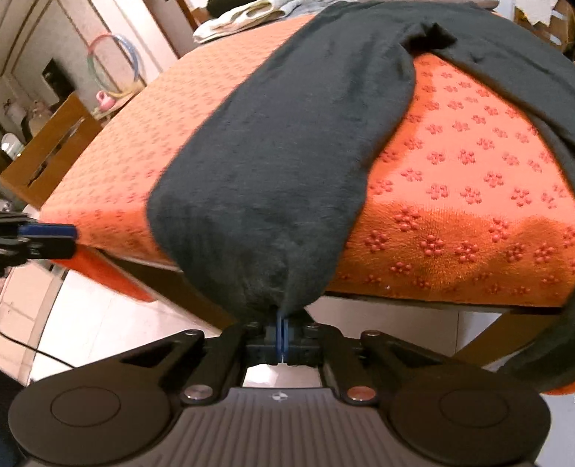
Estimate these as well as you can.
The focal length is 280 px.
**Question:** Estimate the camera's range to the spot at pixel (385, 298).
A) 0.284 m B) 0.156 m
**Answer:** B

**Question:** The spot at pixel (331, 251) is less than 0.3 m from camera, true?
A) Yes B) No
**Answer:** A

**Question:** Depth-wise, how much farther is the spot at pixel (109, 50) than the spot at pixel (272, 143)?
A) 4.652 m B) 2.996 m C) 1.242 m D) 1.929 m
**Answer:** D

**Question:** What's the z-distance of the spot at pixel (143, 70) from the camera?
A) 0.634 m B) 1.209 m C) 2.306 m
**Answer:** C

